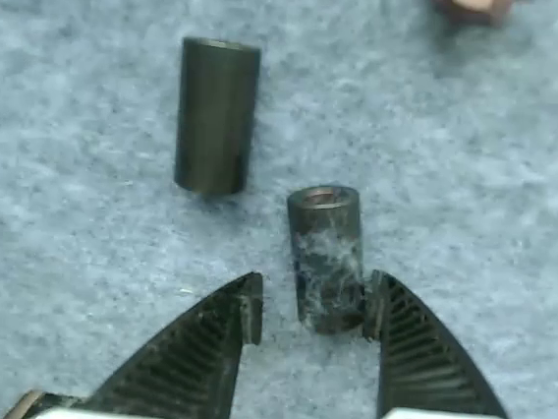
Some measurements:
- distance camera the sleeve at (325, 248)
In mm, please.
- 105 millimeters
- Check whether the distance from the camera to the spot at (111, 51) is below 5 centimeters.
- no
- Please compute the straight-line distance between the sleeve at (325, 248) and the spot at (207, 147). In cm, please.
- 3.6 centimeters
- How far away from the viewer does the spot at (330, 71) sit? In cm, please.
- 10.5 centimeters
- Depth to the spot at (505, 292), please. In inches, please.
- 4.6 inches
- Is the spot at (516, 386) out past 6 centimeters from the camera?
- yes
